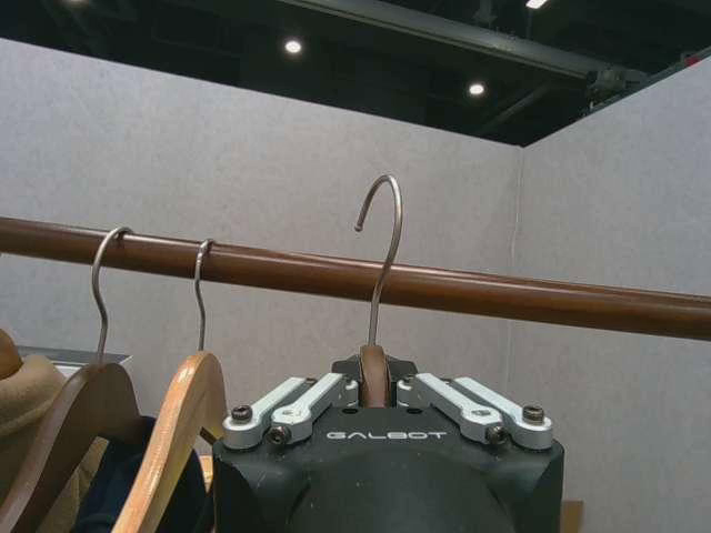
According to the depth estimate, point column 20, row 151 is 1.65 meters from the camera.
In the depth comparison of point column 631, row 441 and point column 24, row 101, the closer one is point column 631, row 441.
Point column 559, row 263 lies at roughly 1.73 meters from the camera.
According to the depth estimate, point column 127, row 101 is 1.73 meters from the camera.
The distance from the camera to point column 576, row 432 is 1.53 meters.
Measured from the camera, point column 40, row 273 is 1.66 meters away.
